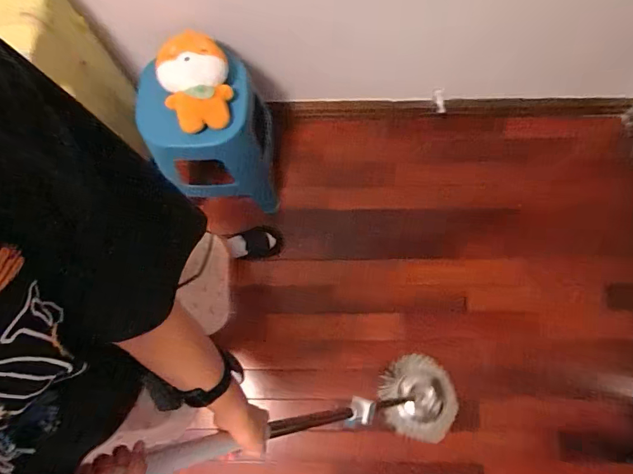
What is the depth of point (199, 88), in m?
0.930
